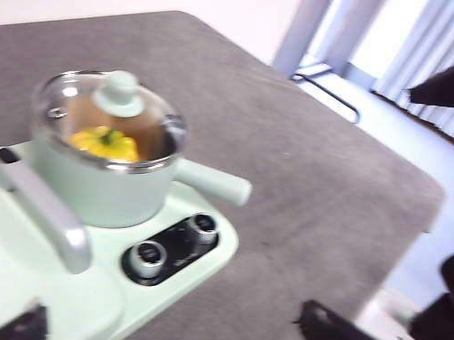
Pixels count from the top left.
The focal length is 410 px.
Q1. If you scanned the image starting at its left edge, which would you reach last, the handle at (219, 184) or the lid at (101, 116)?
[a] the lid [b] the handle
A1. [b]

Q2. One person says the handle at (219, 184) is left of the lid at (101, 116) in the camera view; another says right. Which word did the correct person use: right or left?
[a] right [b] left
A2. [a]

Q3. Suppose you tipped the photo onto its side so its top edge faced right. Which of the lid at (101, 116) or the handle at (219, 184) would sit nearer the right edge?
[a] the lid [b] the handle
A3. [a]

